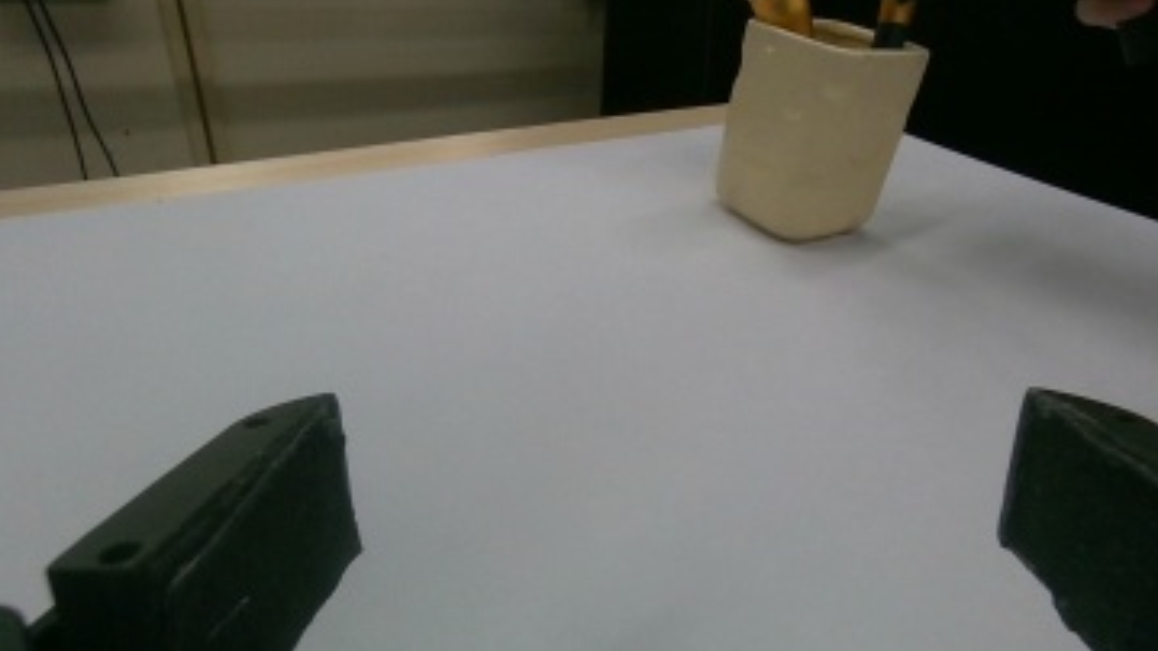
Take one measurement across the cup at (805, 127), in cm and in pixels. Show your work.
True span ~ 9.8 cm
Endpoints: (729, 102), (891, 156)
Span in pixels = sqrt((891 - 729)**2 + (156 - 102)**2) = 171 px
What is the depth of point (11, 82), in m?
1.09
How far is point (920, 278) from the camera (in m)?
0.40
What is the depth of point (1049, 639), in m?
0.20
